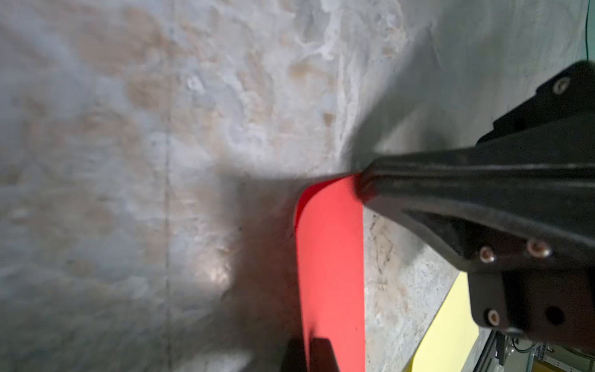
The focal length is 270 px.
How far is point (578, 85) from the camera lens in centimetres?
10.9

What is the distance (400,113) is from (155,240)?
4.15 inches

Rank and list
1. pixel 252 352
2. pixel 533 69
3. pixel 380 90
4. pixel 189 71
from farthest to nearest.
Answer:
pixel 533 69
pixel 380 90
pixel 252 352
pixel 189 71

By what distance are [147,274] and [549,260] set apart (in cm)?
13.6

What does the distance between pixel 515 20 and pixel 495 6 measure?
45mm

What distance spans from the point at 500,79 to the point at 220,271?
0.754 ft

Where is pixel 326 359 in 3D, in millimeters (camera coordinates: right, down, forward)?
(9, 50, 79)

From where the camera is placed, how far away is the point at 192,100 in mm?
65

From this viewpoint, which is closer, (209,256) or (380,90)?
(209,256)

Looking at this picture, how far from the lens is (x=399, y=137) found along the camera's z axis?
122 mm

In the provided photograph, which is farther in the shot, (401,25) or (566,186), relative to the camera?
(401,25)

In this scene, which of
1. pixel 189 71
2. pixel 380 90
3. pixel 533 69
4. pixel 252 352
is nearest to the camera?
pixel 189 71

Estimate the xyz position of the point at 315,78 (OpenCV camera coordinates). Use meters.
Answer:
(0.006, -0.032, 0.087)

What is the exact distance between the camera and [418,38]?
4.70 inches

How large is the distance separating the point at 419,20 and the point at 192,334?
0.463 ft

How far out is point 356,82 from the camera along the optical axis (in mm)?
99

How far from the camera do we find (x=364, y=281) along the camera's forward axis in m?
0.120

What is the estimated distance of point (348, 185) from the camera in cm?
10.2

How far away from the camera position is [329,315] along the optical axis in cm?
10.1

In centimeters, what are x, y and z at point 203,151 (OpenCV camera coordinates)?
(-2.3, -0.8, 6.8)

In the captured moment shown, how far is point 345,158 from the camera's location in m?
0.100

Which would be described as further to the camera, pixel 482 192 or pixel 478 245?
pixel 478 245

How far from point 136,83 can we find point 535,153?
0.117 meters
